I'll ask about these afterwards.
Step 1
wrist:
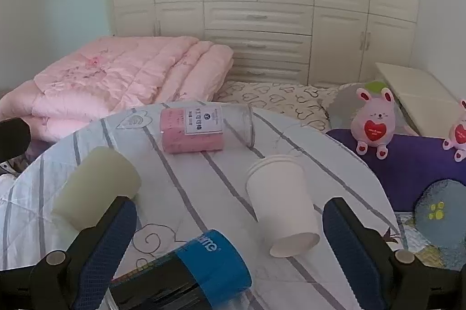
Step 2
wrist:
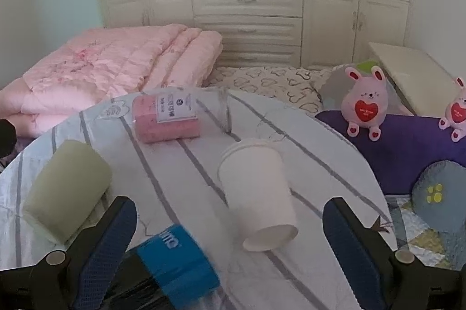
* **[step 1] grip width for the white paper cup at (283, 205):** 57 mm
